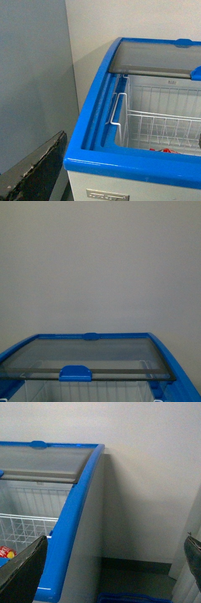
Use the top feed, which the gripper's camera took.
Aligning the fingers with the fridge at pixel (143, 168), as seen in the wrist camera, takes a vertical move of 11.6cm down.
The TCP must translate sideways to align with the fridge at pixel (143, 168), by 2.5cm to the right.
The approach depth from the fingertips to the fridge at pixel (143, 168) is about 7.0cm.
